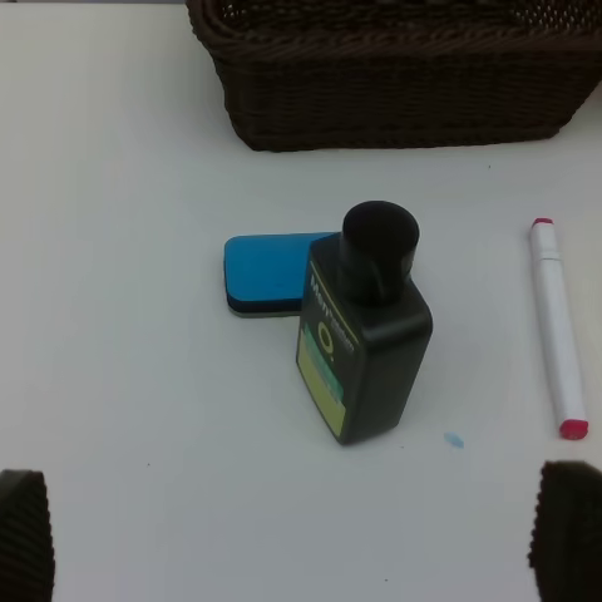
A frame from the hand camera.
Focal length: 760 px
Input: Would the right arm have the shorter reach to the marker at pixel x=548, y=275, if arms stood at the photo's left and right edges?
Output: Yes
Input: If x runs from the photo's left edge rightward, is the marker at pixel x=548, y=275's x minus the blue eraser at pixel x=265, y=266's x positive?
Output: Yes
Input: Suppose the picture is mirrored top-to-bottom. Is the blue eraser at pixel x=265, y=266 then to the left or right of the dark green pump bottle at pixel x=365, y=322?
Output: Left
